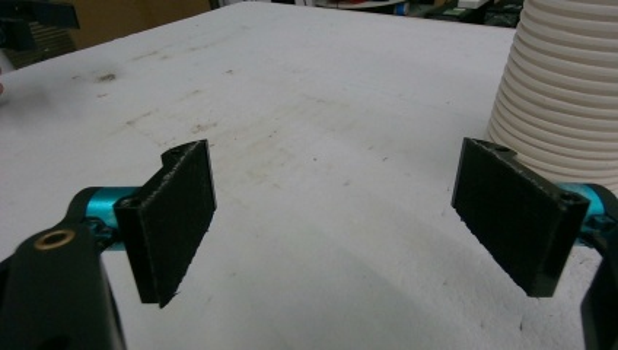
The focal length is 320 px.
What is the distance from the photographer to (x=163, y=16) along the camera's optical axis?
177.8cm

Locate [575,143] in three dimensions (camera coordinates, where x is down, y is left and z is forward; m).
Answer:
(-0.014, -0.121, 0.143)

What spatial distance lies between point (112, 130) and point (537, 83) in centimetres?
30.3

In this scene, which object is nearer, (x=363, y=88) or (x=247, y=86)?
(x=363, y=88)

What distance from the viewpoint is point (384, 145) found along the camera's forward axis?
20.8 centimetres

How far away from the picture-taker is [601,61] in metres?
0.122

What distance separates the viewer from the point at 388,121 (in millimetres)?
229

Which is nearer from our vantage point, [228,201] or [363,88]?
[228,201]

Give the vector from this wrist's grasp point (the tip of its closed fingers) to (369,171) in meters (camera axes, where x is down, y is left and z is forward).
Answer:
(-0.008, -0.028, 0.077)

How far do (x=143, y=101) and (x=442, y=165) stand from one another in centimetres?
28.2

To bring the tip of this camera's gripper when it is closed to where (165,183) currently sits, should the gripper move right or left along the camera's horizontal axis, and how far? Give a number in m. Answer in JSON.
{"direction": "left", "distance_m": 0.045}

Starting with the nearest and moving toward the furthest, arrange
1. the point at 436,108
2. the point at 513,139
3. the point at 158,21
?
1. the point at 513,139
2. the point at 436,108
3. the point at 158,21

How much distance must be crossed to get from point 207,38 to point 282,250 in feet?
1.360

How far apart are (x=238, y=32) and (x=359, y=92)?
28.4cm

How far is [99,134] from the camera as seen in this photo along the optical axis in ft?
0.884

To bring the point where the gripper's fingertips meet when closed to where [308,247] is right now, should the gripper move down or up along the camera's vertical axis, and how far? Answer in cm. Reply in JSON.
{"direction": "down", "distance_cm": 2.8}

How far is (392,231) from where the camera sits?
15.3 centimetres

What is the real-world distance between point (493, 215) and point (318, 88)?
22.3cm

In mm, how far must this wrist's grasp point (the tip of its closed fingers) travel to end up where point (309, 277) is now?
48

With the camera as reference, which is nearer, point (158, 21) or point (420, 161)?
point (420, 161)

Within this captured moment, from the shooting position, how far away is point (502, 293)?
123 mm

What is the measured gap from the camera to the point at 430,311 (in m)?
0.122

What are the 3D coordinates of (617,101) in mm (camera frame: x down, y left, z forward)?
(-29, -124, 127)

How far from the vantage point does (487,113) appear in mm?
222

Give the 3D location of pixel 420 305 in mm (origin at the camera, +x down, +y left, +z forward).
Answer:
(51, -44, 124)

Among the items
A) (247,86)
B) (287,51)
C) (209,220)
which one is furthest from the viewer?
(287,51)

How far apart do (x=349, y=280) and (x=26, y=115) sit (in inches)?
14.52
